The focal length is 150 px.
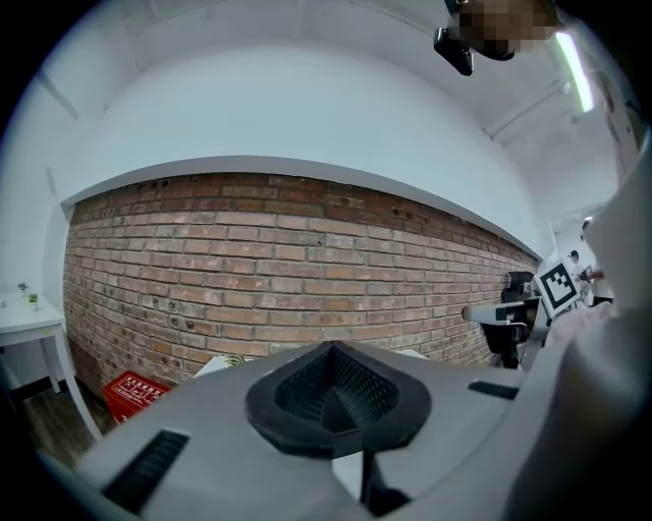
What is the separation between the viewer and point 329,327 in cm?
53.2

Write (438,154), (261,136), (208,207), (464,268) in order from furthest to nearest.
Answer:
(464,268) → (438,154) → (208,207) → (261,136)

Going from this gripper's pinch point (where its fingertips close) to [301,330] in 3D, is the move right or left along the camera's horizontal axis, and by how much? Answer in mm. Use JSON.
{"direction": "left", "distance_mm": 105}

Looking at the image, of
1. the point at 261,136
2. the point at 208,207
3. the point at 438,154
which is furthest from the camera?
the point at 438,154

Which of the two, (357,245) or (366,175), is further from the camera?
(357,245)

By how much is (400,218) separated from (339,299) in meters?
0.457

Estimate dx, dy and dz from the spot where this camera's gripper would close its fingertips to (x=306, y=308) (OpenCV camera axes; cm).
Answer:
(-8.6, 11.1, 41.2)

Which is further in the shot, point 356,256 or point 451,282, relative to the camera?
point 451,282

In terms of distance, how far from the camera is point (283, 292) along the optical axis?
51.4 centimetres

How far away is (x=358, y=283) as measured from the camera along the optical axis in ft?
1.880

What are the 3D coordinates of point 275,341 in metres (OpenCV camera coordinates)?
(-0.185, 0.278, 0.487)

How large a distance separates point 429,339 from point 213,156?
1.151 m

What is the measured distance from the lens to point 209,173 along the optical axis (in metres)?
0.492

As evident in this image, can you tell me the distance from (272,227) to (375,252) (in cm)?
40.9

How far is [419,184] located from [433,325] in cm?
64.3

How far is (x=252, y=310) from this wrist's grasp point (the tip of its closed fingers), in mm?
475

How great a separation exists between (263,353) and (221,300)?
23.7cm

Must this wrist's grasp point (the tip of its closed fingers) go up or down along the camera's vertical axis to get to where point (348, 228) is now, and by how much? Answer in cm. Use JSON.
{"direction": "up", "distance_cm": 18.6}

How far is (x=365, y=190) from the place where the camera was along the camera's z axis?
24.61 inches

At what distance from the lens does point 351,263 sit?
1.894 feet

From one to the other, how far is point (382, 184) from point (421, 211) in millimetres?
298

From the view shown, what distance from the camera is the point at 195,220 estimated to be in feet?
1.538

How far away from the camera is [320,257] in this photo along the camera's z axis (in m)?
0.554

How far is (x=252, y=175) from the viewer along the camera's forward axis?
20.86 inches

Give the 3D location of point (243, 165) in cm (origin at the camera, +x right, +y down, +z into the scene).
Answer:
(-29.4, -33.8, 44.2)

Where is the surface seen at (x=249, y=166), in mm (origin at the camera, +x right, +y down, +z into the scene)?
(-277, -336, 451)

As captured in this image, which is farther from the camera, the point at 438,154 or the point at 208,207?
the point at 438,154
